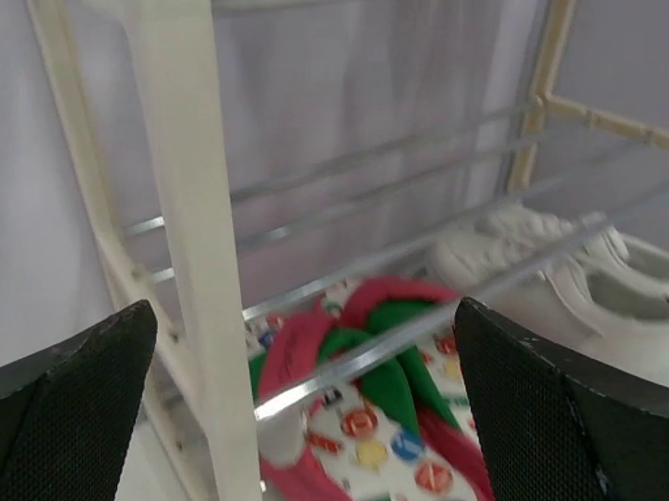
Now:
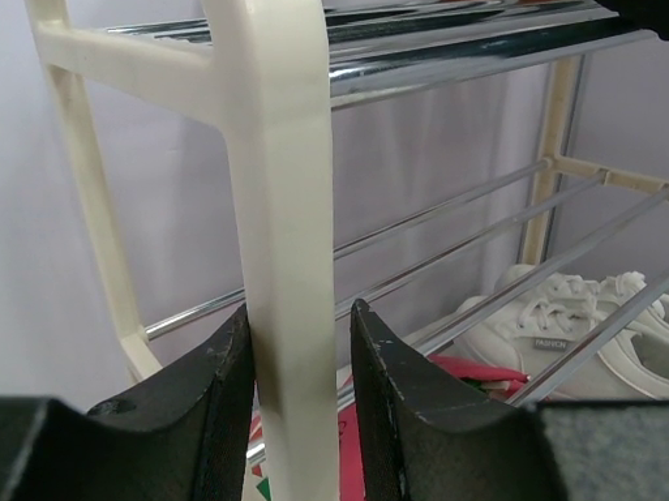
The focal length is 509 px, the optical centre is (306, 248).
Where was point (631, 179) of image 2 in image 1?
[620, 120]
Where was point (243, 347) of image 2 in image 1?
on the gripper
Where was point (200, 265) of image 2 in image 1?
hidden
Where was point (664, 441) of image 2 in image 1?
on the gripper
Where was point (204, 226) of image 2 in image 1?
hidden
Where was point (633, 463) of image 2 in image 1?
on the gripper
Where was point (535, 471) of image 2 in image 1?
on the gripper
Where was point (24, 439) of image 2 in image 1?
on the gripper
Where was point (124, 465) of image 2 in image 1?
on the gripper
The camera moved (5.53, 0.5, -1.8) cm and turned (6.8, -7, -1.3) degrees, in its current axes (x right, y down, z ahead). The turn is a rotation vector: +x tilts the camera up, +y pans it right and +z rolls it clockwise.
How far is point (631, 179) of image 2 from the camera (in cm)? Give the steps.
In image 1: (620, 120)
Lens distortion: small
Corrected for the turn = (620, 120) rotated by (-6.8, 7, 1.3) degrees = (707, 183)
Shift in x = 707 - 631 = 76 px
Pixels from centre = 707 - 306 = 401 px
Depth = (focal length * move right - pixels from centre * move ahead) / shift = (509 * 5.53 - 401 * (-1.8)) / 76 = (2814.77 - (-721.8)) / 76 = 3536.57 / 76 = 46.5 cm
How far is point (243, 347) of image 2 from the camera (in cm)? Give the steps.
In image 1: it moves with the camera, so can't triangulate
Depth ≈ 11.7 cm
